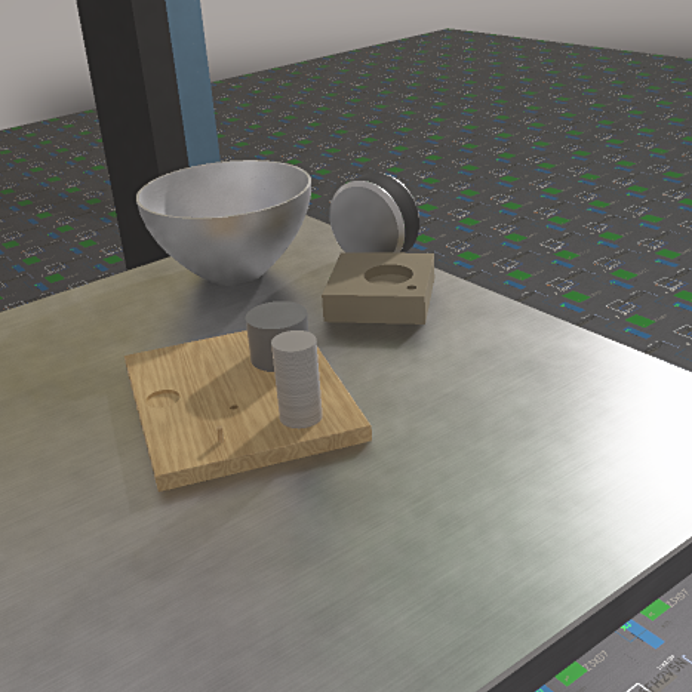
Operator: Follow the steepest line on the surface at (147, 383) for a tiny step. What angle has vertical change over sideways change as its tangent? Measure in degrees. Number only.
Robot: 0
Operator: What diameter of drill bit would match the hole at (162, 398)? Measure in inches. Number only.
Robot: 1
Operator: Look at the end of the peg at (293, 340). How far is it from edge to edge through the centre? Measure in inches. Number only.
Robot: 1
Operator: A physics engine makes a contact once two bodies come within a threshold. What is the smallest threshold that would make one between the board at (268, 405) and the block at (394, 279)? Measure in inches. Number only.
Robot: 1
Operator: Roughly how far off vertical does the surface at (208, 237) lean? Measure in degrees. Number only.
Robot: 16
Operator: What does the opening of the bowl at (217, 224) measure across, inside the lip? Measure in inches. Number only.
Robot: 6
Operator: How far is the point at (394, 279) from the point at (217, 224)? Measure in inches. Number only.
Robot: 6
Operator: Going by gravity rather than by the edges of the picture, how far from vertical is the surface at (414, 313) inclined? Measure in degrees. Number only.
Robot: 0
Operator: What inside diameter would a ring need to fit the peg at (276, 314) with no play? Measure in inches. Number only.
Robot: 2
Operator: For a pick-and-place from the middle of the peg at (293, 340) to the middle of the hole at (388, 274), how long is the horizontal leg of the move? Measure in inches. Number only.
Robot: 8
